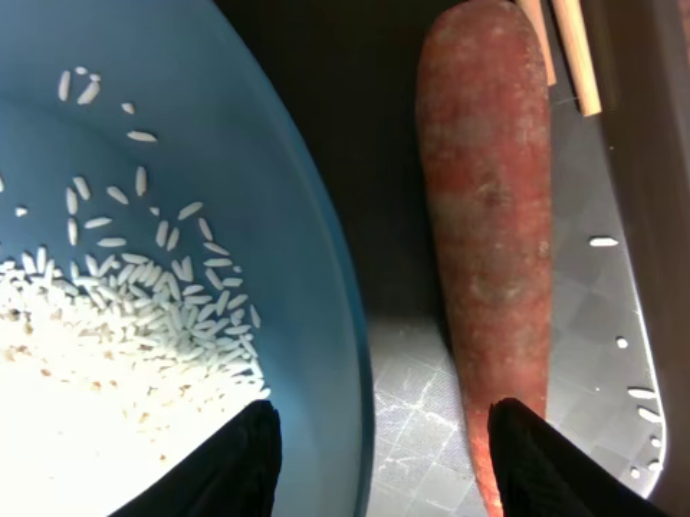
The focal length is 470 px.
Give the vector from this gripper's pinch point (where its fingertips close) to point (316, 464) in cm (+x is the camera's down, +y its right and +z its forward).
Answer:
(1.8, -1.3, 2.3)

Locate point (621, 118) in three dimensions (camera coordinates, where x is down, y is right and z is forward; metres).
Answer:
(-0.033, 0.065, 0.104)

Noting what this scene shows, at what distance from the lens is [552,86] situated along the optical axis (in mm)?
107

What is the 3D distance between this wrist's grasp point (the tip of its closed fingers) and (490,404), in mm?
29

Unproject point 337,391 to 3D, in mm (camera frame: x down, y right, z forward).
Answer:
(31, -2, 109)

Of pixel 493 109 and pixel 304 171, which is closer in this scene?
pixel 493 109

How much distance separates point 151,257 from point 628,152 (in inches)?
4.63

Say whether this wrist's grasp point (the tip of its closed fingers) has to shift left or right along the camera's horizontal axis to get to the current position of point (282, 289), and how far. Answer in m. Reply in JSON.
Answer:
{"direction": "left", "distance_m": 0.021}

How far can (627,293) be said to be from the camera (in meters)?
0.116

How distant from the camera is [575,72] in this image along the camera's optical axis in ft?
0.341

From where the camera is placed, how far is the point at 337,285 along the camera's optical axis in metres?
0.104

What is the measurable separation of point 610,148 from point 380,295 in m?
0.067

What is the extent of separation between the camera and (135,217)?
0.382ft

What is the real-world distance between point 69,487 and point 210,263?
74 mm

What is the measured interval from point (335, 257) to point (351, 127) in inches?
1.31

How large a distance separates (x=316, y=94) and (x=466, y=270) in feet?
0.181

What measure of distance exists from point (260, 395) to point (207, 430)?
0.66 inches

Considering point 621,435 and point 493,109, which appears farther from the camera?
point 621,435

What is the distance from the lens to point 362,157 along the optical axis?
0.114 metres

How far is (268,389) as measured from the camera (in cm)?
12.2

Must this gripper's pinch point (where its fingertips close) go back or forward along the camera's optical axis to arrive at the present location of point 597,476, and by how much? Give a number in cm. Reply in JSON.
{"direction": "back", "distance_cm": 3.5}

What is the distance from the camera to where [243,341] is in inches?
4.76

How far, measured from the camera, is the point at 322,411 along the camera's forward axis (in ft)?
0.372

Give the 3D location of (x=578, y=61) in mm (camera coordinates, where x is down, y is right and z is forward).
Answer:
(-45, 54, 103)
